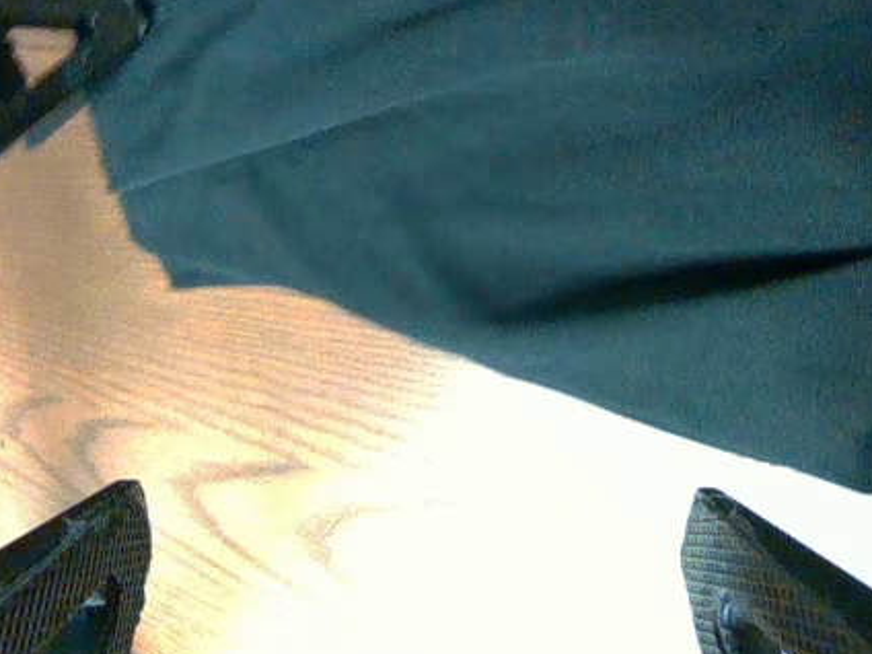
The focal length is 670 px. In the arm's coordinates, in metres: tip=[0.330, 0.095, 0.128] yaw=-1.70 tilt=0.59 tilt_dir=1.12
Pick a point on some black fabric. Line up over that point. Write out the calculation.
Black fabric: pixel (618, 151)
Going straight down, the gripper lands at: (617, 351)
Offset right in the picture ~ -0.007 m
Offset up in the picture ~ 0.051 m
Picture right, in the arm's axes = (cos(yaw), sin(yaw)) = (cos(-1.70), sin(-1.70)) = (-0.129, -0.992)
Picture up, in the arm's axes = (-sin(yaw), cos(yaw)) = (0.992, -0.129)
Move = offset right * picture right + offset up * picture up = -0.007 * (-0.129, -0.992) + 0.051 * (0.992, -0.129) = (0.051, 0.000) m
Target = tip + move = (0.330, 0.095) + (0.051, 0.000) = (0.381, 0.095) m
Length of the move = sqrt(0.051**2 + 0.000**2) = 0.051 m
Lined up before moving (within 0.02 m)? 0.051 >= 0.02, so no
